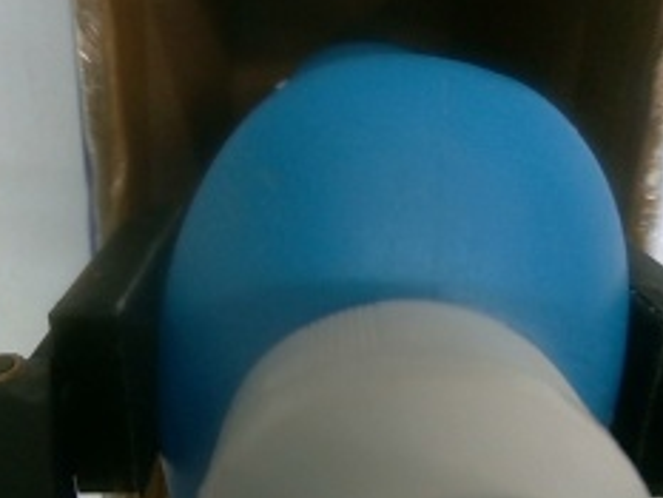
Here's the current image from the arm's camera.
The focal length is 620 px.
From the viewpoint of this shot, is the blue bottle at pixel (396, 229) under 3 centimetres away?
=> No.
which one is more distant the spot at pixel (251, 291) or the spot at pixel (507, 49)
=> I'd go with the spot at pixel (507, 49).
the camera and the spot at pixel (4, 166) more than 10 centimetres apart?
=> Yes.
